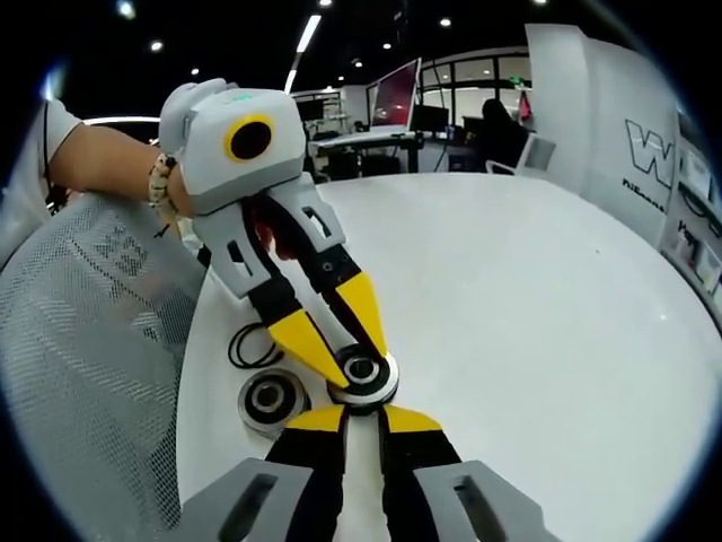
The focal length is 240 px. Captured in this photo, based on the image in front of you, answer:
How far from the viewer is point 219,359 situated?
0.155 meters

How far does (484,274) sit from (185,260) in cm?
35.3

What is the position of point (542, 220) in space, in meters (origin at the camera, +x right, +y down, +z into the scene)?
(0.337, -0.126, 0.346)

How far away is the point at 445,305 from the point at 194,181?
195 millimetres

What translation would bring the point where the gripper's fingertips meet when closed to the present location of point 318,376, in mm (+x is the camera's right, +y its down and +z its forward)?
(-33, -4, 21)

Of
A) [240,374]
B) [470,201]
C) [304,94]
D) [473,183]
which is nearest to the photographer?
[240,374]

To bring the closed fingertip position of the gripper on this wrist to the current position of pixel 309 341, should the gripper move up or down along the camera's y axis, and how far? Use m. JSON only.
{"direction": "up", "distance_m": 0.035}

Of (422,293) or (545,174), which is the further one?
(545,174)

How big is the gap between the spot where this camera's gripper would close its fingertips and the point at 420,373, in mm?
38

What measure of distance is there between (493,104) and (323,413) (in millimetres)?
2128

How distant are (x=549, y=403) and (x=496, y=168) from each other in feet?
6.001

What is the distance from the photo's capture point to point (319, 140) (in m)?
0.703

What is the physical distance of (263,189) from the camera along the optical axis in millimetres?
129

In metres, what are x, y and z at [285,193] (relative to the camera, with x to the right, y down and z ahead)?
(-0.050, -0.060, 0.138)

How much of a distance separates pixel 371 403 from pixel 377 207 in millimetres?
329

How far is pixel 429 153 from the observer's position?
1.740 meters

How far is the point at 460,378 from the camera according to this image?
0.137 metres

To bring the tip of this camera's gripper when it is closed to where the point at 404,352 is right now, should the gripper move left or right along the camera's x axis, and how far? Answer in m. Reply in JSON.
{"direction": "right", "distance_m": 0.024}

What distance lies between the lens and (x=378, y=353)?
0.428 ft

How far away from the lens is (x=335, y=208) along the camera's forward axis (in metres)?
0.385

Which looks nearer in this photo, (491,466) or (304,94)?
(491,466)

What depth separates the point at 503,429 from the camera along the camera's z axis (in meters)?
0.105

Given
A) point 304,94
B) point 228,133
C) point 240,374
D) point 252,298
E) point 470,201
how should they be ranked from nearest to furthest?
point 228,133
point 252,298
point 240,374
point 470,201
point 304,94

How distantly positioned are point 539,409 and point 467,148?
199.3cm

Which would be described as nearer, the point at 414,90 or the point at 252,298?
the point at 252,298

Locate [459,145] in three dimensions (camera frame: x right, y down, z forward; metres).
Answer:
(0.782, -1.159, 1.579)

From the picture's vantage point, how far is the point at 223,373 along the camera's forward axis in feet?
0.480
